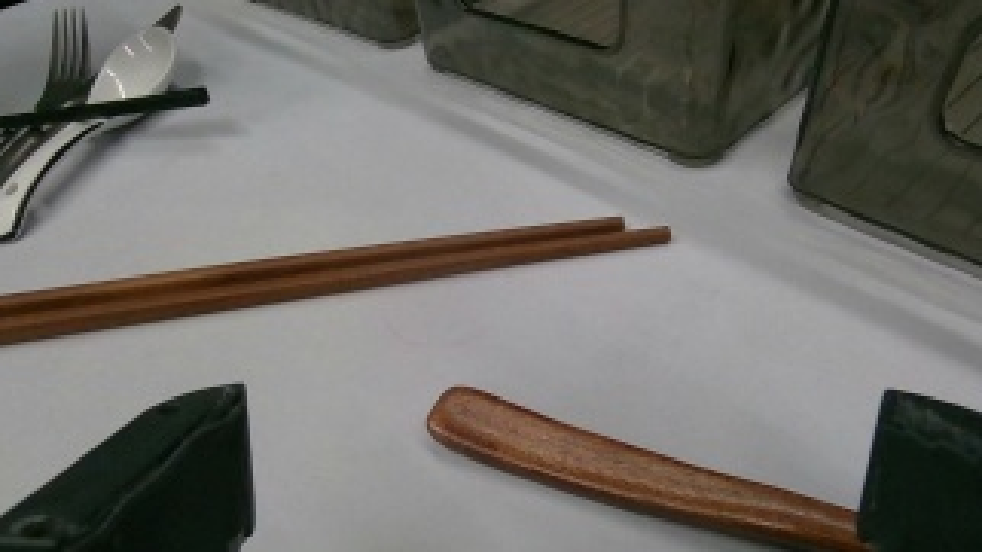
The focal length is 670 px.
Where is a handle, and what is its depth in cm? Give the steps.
Position in the image: (504, 434)
Opposite edges: (649, 514), (667, 459)
Size in pixels = √((667 - 649)² + (514 - 459)²) = 58 px
Real size ≈ 1.3 cm
Depth = focal length · real size / size in pixels = 670 · 1.3 / 58 = 15.0 cm
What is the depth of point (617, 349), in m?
0.174
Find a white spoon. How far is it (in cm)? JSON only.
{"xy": [135, 74], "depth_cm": 31.1}
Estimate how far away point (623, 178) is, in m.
0.222
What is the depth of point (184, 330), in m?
0.205
